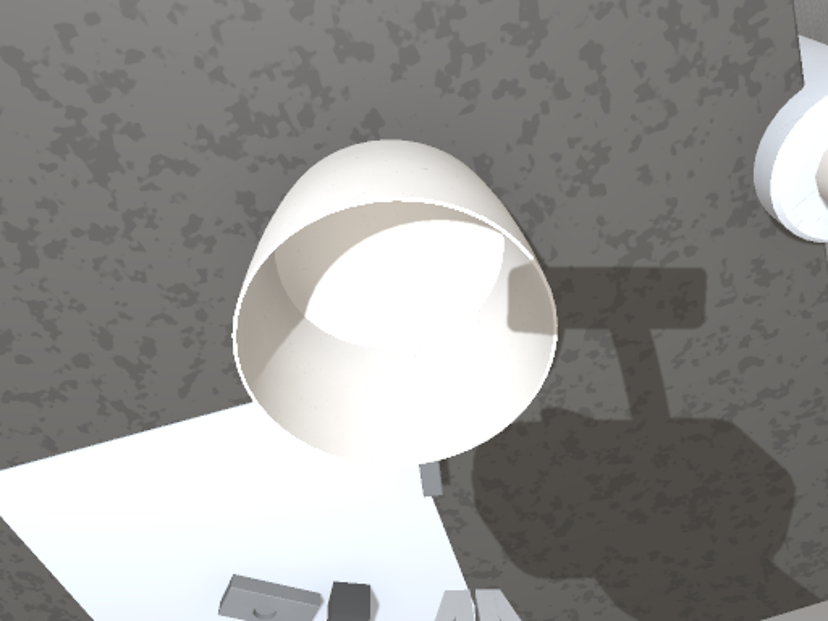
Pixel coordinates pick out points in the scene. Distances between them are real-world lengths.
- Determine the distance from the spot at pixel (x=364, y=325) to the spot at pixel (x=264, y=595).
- approximately 24.3 centimetres
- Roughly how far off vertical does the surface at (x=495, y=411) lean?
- approximately 1 degree
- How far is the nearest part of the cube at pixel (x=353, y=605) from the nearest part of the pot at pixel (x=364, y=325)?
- approximately 21.2 centimetres
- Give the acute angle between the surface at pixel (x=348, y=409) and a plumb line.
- approximately 3 degrees
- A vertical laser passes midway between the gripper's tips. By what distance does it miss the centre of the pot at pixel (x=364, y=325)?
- approximately 6.9 centimetres
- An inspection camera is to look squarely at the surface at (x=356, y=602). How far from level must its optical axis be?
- approximately 0 degrees
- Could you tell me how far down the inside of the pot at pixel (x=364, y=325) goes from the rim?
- approximately 9.0 centimetres
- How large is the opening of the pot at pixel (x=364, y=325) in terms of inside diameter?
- approximately 14.0 centimetres
